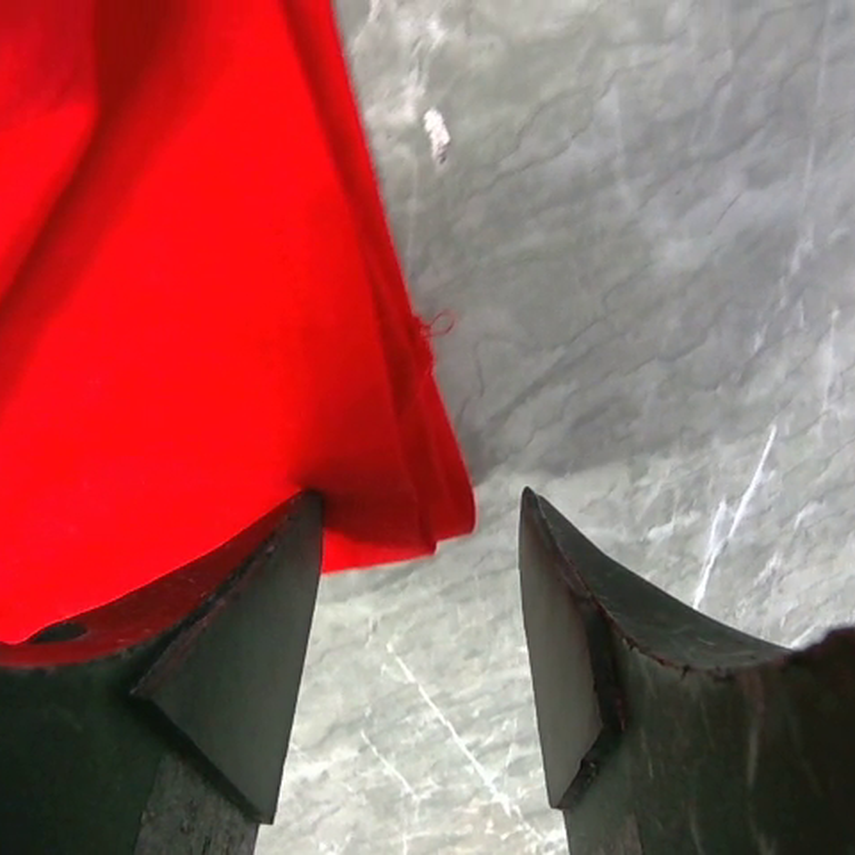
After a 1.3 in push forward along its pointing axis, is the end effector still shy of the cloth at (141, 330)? no
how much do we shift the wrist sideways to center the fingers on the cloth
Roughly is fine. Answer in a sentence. The arm's lateral step to align the jaws with the cloth is 2 in left.
